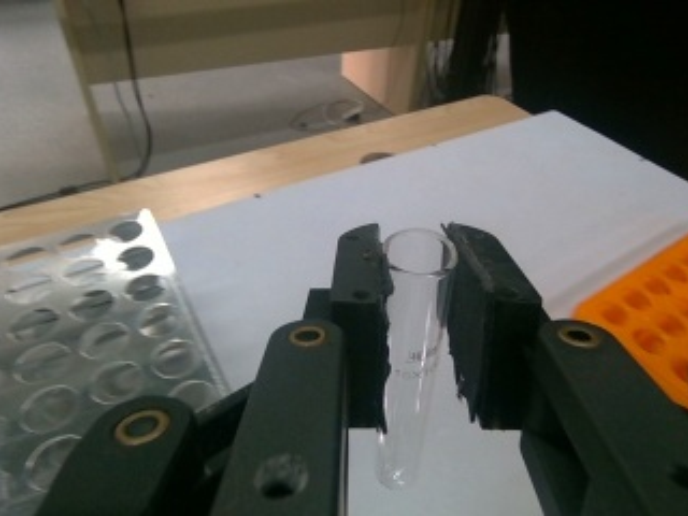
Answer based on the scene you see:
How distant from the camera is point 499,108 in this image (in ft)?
1.985

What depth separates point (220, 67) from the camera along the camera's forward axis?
1.451 metres

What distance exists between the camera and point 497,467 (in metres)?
0.243

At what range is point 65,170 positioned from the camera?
1.606 metres

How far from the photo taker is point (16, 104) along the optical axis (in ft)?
6.421

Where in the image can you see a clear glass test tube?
[409,345]

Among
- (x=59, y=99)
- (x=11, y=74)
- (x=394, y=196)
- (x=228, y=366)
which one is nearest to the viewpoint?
(x=228, y=366)

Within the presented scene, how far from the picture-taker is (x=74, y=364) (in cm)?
19.4

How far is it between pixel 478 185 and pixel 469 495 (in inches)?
11.26

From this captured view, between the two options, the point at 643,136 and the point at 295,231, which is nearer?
the point at 295,231

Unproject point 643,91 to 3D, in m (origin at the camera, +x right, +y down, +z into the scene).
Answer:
(0.670, -0.372, 1.005)

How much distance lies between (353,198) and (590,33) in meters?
1.021

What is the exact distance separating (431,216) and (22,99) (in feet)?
7.226

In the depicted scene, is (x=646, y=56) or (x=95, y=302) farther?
(x=646, y=56)

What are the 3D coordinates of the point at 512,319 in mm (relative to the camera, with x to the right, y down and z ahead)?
(29, 10, 78)

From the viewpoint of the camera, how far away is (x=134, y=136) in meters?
1.692

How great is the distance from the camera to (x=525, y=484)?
23.6 cm

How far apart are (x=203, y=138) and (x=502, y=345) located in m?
1.845
